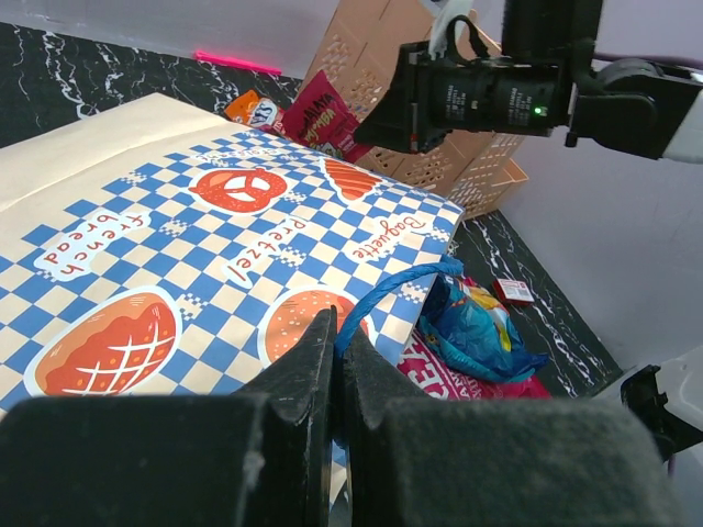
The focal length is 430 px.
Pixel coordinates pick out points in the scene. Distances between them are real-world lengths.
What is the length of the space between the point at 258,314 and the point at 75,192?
0.124 meters

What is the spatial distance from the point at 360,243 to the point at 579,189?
72.6 cm

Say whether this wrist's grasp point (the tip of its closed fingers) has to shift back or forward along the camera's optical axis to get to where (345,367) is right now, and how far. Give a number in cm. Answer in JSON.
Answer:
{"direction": "back", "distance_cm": 5.3}

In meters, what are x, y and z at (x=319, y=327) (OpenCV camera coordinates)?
(-0.007, 0.018, 0.126)

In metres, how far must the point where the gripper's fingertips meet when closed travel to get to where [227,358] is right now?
0.048

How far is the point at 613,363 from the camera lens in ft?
2.410

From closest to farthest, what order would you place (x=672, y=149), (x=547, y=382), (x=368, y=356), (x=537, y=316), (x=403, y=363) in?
(x=368, y=356), (x=672, y=149), (x=403, y=363), (x=547, y=382), (x=537, y=316)

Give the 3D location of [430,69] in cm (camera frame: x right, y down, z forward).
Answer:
(7.7, -17.5, 37.9)

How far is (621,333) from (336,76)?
2.218 feet

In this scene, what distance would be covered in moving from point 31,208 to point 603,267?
852 millimetres

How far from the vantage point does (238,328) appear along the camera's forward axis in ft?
0.576

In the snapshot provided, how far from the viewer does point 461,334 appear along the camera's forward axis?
447mm

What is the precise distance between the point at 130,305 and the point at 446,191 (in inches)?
19.23

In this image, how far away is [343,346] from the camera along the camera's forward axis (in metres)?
0.112

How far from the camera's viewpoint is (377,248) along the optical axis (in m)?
0.217

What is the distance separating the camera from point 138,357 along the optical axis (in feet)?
0.521

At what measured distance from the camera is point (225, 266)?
0.638 feet

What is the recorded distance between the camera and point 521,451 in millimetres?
31

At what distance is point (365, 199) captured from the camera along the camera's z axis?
249 millimetres

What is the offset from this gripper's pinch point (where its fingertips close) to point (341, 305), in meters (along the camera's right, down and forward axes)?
(0.001, -0.002, 0.038)

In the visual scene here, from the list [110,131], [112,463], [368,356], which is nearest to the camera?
[112,463]

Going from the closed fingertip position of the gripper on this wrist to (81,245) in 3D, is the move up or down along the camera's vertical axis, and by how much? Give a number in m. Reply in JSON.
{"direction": "up", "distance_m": 0.028}

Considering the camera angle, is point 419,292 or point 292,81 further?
point 292,81

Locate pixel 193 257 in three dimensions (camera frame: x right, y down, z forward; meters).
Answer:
(-0.068, -0.004, 0.196)

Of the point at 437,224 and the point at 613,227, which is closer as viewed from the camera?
the point at 437,224

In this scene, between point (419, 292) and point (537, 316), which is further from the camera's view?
point (537, 316)

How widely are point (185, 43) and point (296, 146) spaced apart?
19.45 inches
